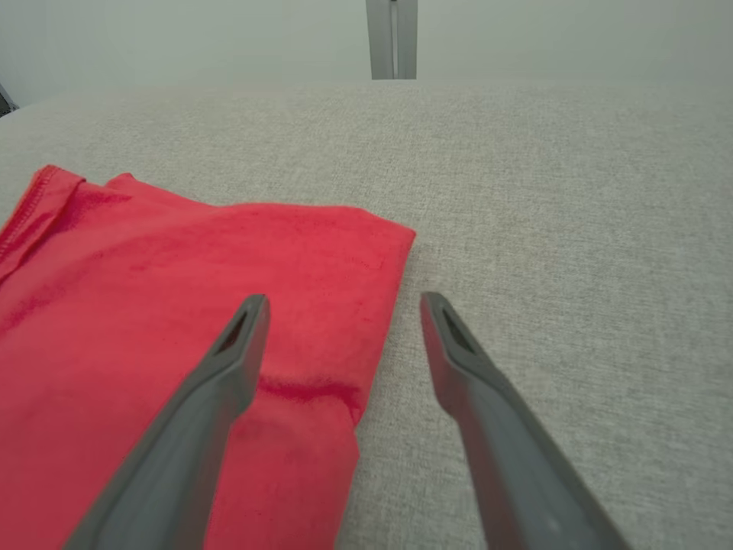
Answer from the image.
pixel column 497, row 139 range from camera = 10.0 inches
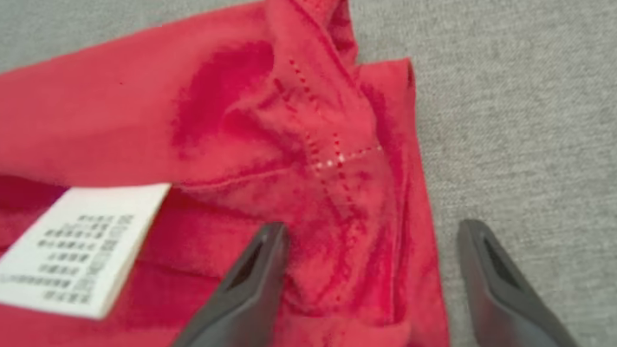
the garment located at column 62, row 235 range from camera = 3.7 inches
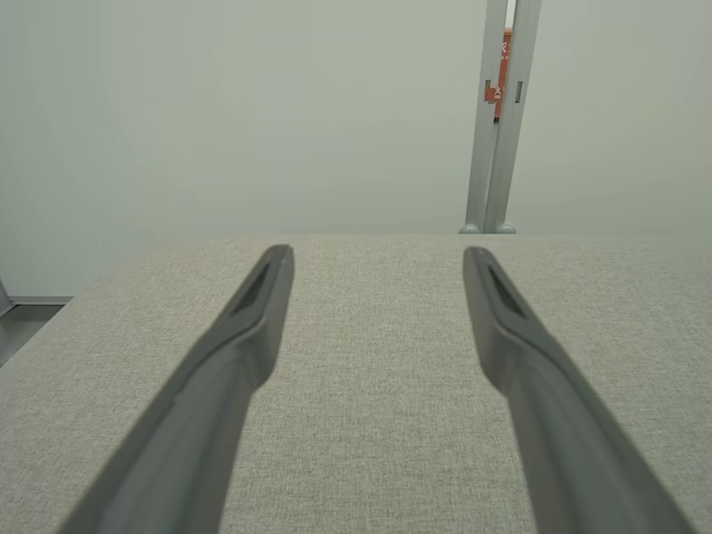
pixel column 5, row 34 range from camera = 26.3 inches
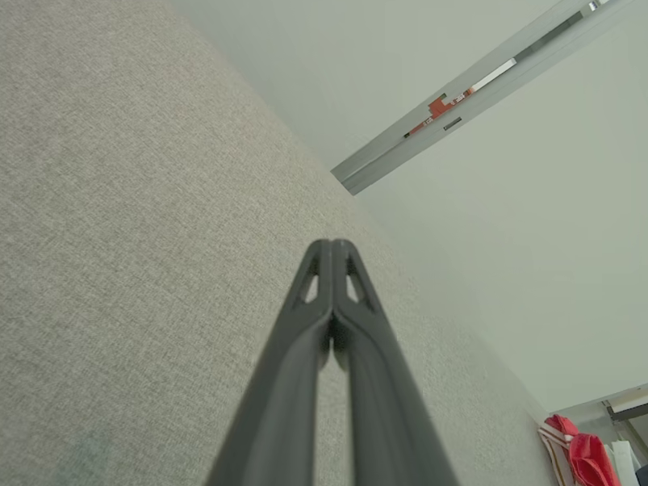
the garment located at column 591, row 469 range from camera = 19.8 inches
